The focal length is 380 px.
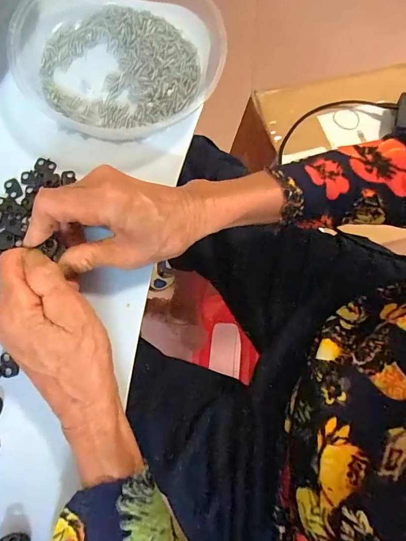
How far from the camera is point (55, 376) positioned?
0.747 feet

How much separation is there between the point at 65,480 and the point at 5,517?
42mm

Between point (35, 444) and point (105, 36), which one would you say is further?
point (105, 36)

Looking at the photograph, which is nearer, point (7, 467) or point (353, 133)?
point (7, 467)

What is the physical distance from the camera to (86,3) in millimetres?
343

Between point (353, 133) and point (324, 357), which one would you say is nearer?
point (324, 357)

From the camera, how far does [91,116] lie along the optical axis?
321 mm

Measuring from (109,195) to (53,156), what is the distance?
0.122 m

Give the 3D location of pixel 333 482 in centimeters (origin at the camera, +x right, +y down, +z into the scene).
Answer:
(9.0, 14.9, 30.6)

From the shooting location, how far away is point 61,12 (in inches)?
13.23

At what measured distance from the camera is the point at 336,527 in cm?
28.1

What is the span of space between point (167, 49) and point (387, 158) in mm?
220

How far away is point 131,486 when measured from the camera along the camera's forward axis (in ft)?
0.787

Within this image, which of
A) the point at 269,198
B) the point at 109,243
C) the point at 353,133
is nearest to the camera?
the point at 109,243

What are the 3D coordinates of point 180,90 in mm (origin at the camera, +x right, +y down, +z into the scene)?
(-21, -168, 330)

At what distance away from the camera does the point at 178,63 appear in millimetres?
339

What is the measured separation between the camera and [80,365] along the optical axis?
232mm

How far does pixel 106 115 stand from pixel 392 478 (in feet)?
1.109

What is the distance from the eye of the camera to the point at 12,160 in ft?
1.003

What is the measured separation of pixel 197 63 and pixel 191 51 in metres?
0.017

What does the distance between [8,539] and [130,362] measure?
0.428ft

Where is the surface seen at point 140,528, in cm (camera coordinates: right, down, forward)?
(-3.7, 14.5, 23.4)

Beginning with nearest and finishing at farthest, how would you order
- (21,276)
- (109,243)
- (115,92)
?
(21,276) < (109,243) < (115,92)
